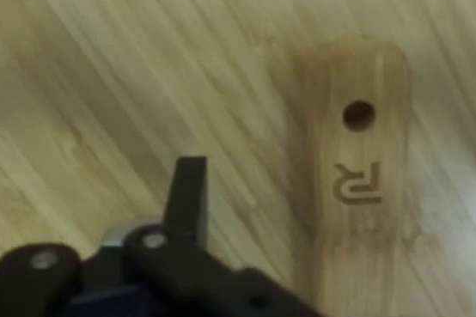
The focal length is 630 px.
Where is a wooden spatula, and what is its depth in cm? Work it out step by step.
Position in the image: (356, 70)
Edge pixels: (313, 181), (403, 181)
Span in the image = 403 − 313 = 90 px
Real span ≈ 2.3 cm
Depth = focal length × real span / span in the image = 630 × 2.3 / 90 = 16.1 cm
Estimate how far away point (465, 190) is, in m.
0.17
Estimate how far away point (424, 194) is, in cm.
17.2
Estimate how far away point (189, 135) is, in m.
0.17
